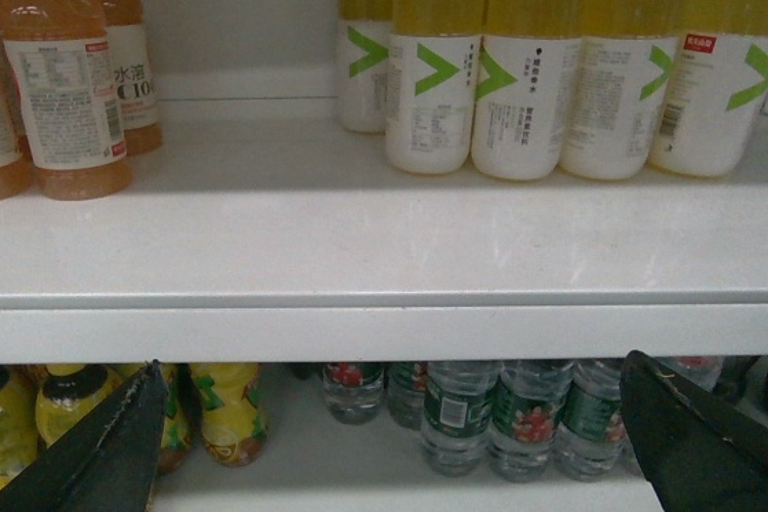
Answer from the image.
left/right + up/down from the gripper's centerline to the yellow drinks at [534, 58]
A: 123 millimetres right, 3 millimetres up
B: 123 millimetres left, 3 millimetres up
A
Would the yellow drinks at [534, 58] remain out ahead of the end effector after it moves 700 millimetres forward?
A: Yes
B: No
B
